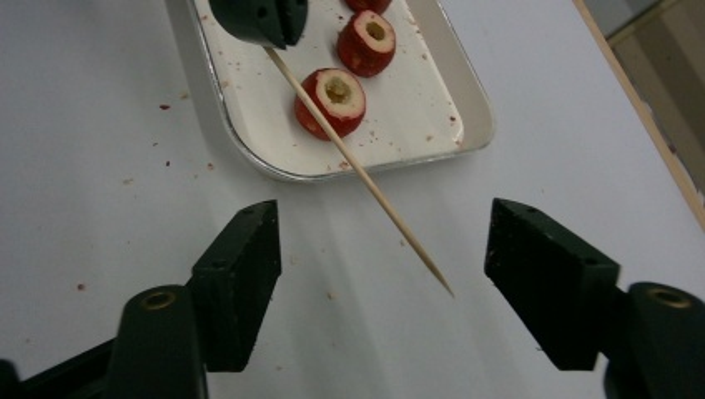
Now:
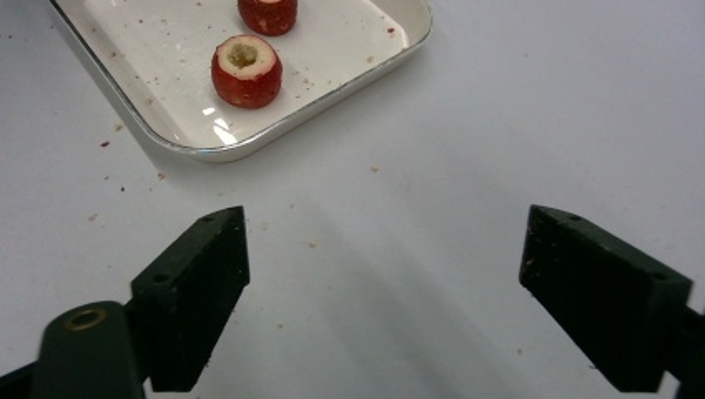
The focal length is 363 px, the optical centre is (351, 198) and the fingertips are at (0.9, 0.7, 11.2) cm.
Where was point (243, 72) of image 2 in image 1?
[334, 108]
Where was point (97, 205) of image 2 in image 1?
[136, 169]
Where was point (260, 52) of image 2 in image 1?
[353, 95]
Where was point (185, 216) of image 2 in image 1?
[220, 220]
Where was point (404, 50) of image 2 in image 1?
[463, 149]
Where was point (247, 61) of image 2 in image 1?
[335, 94]
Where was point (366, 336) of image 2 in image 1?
out of view
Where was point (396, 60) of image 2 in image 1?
[455, 156]
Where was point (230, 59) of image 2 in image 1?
[325, 88]
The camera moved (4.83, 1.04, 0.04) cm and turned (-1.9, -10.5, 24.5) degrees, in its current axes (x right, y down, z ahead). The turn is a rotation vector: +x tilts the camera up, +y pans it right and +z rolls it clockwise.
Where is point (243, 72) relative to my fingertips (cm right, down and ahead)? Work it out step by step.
Match in image 1: (334, 108)
Lens distortion: small
With the camera's turn undone = (334, 108) rotated by (1.9, 10.5, -24.5) degrees = (360, 97)
Disparity in x = 360 - 243 = 117 px
Pixels from centre = 360 - 351 = 9 px
Depth = (focal length * move right - pixels from centre * move ahead) / disparity = (363 * 4.83 - 9 * 0.04) / 117 = (1753.29 - 0.36) / 117 = 1752.93 / 117 = 15.0 cm
Right of the camera = (x - centre x) * depth / focal length = (243 - 351) * 15.0 / 363 = -4.5 cm
Down from the camera = (y - centre y) * depth / focal length = (72 - 198) * 15.0 / 363 = -5.2 cm
Offset = (right, down, depth) - fingertips = (-4.5, -5.2, 15.0) - (0.9, 0.7, 11.2) = (-5.4, -5.9, 3.8) cm
Would the fingertips close on that exact spot? no
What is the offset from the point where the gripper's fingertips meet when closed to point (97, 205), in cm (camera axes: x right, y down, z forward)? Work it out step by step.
Match in image 1: (136, 169)
Lens distortion: small
With the camera's turn undone = (136, 169) rotated by (1.9, 10.5, -24.5) degrees = (220, 231)
Disparity in x = 220 - 97 = 123 px
Pixels from centre = 220 - 351 = -131 px
Depth = (focal length * move right - pixels from centre * move ahead) / disparity = (363 * 4.83 - (-131) * 0.04) / 123 = (1753.29 - (-5.24)) / 123 = 1758.53 / 123 = 14.3 cm
Right of the camera = (x - centre x) * depth / focal length = (97 - 351) * 14.3 / 363 = -10.0 cm
Down from the camera = (y - centre y) * depth / focal length = (205 - 198) * 14.3 / 363 = 0.3 cm
Offset = (right, down, depth) - fingertips = (-10.0, 0.3, 14.3) - (0.9, 0.7, 11.2) = (-10.9, -0.4, 3.1) cm
Would the fingertips close on that exact spot? no
